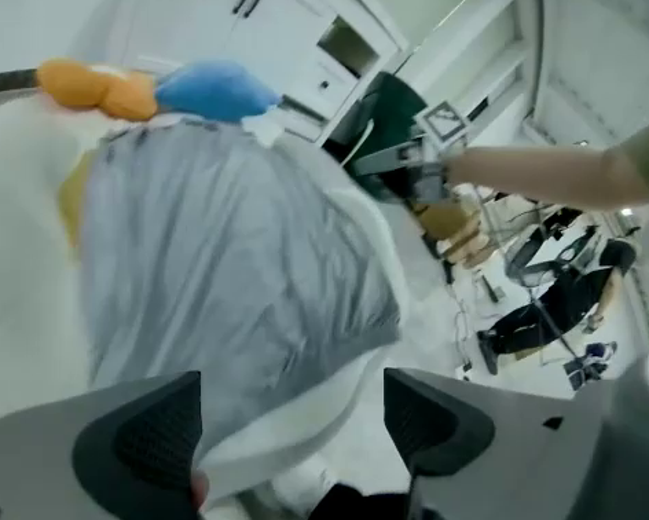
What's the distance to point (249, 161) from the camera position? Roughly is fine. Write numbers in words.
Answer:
Twenty-six centimetres.
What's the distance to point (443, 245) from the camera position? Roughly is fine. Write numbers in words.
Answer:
Two hundred three centimetres.
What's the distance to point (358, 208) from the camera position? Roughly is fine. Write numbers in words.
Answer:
Forty-five centimetres.
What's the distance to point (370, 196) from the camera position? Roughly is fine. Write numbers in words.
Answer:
One hundred fifty-eight centimetres.
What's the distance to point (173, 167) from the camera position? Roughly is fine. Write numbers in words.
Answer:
Nineteen centimetres.
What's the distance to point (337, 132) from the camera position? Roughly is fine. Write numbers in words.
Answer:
One hundred forty-two centimetres.
